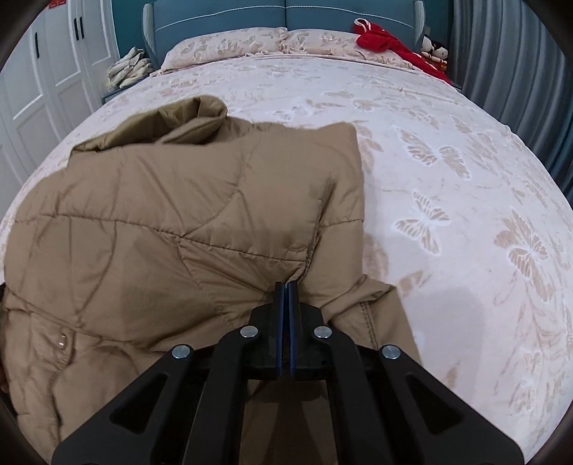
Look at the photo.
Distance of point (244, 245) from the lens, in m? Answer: Roughly 0.120 m from the viewpoint.
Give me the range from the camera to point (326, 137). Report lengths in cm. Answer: The depth is 16.7 cm.
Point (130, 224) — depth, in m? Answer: Depth: 0.116 m.
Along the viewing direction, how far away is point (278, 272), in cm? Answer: I'd estimate 12.1 cm.
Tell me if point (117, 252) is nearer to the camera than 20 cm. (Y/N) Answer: Y
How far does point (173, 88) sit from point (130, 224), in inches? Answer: They're about 25.1 in apart.
